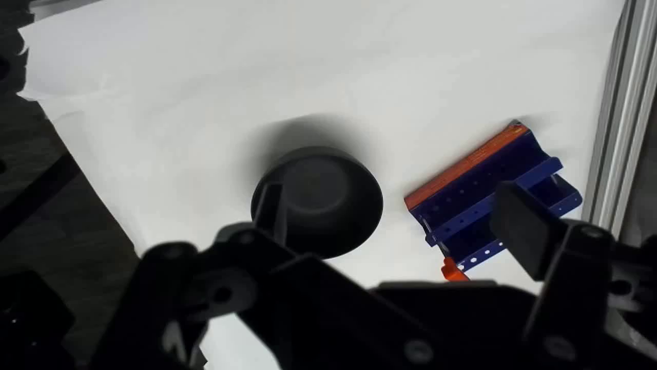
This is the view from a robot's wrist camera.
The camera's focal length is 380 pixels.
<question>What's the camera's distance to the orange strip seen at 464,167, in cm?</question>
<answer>About 53 cm.</answer>
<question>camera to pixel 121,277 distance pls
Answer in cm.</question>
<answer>It's about 174 cm away.</answer>
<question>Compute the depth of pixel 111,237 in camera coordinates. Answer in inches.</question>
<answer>It's roughly 64 in from the lens.</answer>
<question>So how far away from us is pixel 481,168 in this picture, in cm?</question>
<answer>I'd say 52 cm.</answer>
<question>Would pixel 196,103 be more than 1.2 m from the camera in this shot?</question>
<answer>Nope</answer>
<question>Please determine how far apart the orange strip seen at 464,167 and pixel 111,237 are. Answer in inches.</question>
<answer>Approximately 63 in.</answer>
